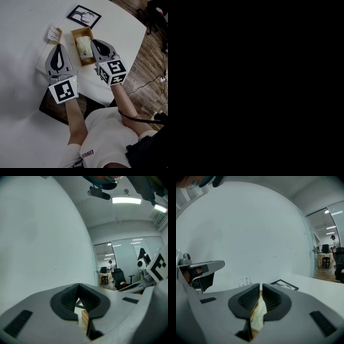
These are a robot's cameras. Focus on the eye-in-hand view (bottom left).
front-most of the spot at [93, 282], the spot at [93, 220] = the spot at [93, 282]
proximity winner the spot at [112, 223] vs the spot at [53, 231] = the spot at [53, 231]
the spot at [78, 227] camera depth = 0.68 meters
camera depth of the spot at [57, 286] = 0.23 meters
viewer distance to the spot at [115, 259] = 1.97 meters
spatial distance the spot at [115, 259] to the spot at [57, 286] = 2.30 meters
